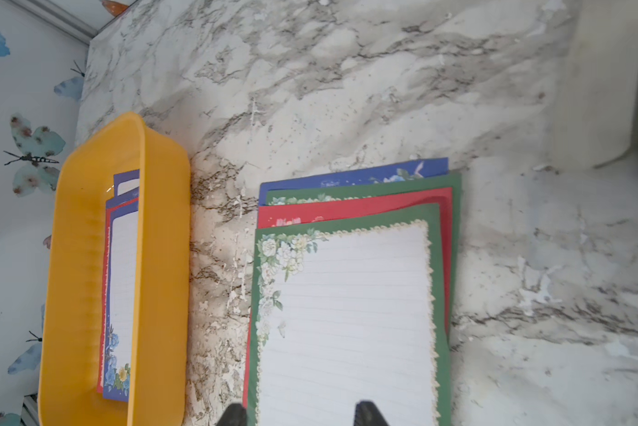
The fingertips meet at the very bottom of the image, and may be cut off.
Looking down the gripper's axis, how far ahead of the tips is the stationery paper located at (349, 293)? 14 centimetres along the approach axis.
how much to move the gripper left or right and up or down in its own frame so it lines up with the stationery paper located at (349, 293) Go 4 centimetres right and 5 centimetres down.
